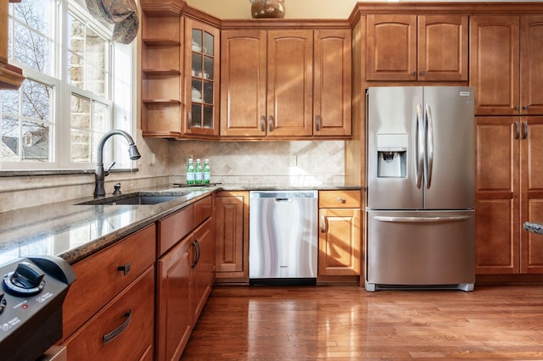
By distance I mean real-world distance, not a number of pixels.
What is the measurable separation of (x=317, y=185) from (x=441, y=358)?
1.96 metres

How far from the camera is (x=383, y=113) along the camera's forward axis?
279cm

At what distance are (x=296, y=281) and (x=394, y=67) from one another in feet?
6.70

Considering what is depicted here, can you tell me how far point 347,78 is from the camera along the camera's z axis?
125 inches

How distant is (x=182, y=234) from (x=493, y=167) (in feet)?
8.83

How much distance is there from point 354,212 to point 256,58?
167cm

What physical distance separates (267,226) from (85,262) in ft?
7.34

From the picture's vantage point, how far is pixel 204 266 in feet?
7.39

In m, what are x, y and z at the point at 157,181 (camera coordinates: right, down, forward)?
(-1.06, 0.01, 3.17)

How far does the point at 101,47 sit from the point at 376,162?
227cm

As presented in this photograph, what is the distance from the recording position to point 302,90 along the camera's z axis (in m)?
3.18

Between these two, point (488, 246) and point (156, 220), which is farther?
point (488, 246)

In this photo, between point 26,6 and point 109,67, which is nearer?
point 26,6

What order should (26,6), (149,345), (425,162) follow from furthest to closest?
1. (425,162)
2. (26,6)
3. (149,345)

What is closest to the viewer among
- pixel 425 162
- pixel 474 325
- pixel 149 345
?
pixel 149 345

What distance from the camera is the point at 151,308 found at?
4.05 feet

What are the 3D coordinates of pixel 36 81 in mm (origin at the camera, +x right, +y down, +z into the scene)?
(-1162, -488, 1680)

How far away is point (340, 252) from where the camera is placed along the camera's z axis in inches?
116

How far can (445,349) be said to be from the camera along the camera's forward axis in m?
1.91

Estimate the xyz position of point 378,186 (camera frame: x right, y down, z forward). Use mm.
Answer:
(883, 52, 2801)

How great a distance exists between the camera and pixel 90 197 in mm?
1906

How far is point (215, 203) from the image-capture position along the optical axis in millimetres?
2848
